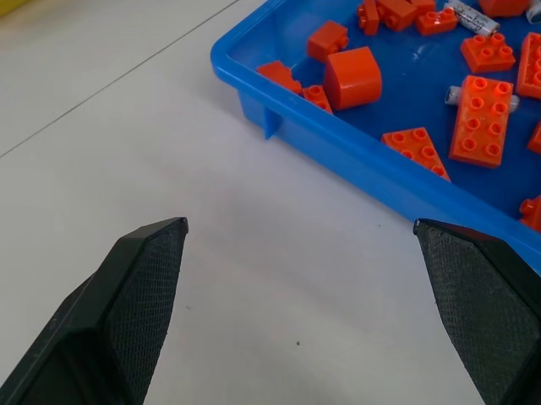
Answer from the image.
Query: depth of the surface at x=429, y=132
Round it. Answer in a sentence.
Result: The depth is 23 cm.
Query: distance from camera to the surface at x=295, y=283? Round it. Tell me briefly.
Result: Maybe 19 cm.
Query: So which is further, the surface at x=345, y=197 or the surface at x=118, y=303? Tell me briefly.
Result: The surface at x=345, y=197, I'd say.
